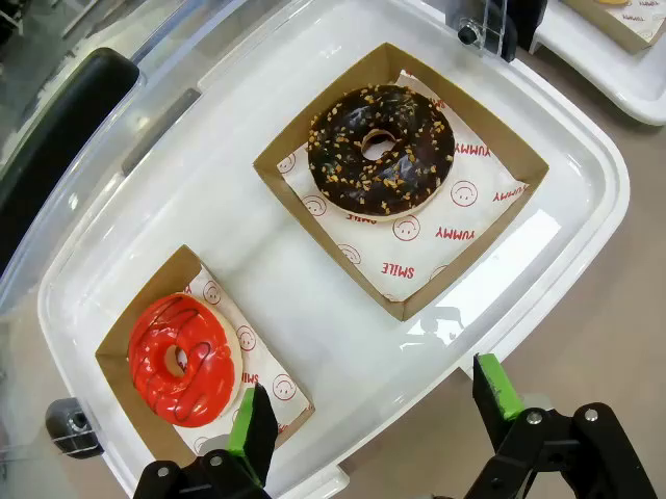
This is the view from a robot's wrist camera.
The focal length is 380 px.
The estimated depth of the surface at (595, 289) from the camera is 230 mm.
Between the surface at (486, 370) and the surface at (305, 436), the greater distance from the camera belongs to the surface at (305, 436).
The range from the camera to the surface at (247, 205) is 264 mm.
The z-distance from the camera to the surface at (562, 139) is 237 mm.
